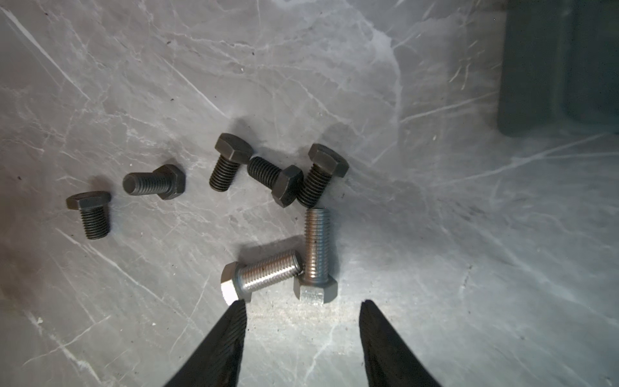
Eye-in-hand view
### Compute the position of the longer black screw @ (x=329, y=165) relative to the camera in centimetres. Axis convention: x right, y down, z forward.
1.4, -1.1, 11.6

